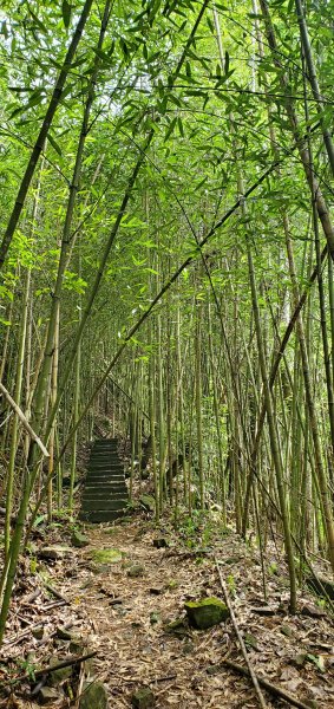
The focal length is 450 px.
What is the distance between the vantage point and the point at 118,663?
234cm

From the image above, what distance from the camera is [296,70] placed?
65.9 inches

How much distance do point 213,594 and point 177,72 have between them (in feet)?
9.29

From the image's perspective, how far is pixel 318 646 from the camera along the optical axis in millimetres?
2242

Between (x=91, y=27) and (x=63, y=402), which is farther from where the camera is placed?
(x=63, y=402)

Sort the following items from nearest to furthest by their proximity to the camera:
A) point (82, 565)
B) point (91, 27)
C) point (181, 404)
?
point (91, 27) < point (82, 565) < point (181, 404)

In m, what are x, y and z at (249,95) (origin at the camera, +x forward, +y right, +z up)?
(1.79, 0.33, 1.02)

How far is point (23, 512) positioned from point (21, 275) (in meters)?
2.50

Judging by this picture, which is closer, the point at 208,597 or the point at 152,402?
the point at 208,597

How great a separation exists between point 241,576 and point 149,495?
3378 mm

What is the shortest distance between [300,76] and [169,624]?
9.85ft

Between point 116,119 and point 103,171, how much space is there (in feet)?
3.71

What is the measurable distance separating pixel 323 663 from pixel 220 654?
502mm

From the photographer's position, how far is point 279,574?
10.3ft

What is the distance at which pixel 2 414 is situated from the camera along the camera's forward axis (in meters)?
4.99

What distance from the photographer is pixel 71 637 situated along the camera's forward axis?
96.6 inches

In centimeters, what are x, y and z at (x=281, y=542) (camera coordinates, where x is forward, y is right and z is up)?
(419, 106, -174)

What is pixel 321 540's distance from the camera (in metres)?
4.50

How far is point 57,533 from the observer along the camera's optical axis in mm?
4391

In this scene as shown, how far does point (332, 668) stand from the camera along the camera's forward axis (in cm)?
210

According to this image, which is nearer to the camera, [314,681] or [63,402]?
[314,681]

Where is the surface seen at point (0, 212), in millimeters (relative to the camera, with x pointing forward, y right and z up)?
(3754, -1377, 1177)

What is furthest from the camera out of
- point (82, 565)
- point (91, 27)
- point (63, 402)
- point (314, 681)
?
point (63, 402)
